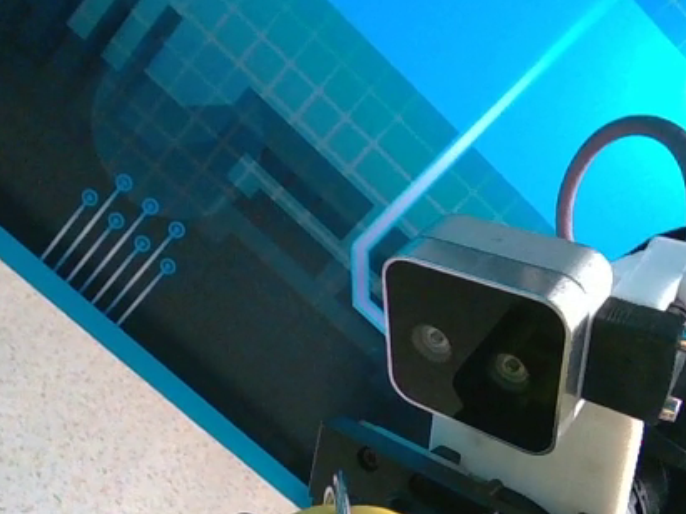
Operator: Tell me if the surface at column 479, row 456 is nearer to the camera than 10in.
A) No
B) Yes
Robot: B
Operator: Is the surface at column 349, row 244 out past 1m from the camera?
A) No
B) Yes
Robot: A
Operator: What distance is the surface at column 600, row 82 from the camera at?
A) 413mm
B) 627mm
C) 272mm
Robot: B
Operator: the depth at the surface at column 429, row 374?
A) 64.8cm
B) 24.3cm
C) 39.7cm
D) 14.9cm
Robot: D
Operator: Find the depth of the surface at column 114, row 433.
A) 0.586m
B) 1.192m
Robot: A
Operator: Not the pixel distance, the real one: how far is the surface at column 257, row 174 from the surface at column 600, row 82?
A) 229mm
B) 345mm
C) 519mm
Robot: B
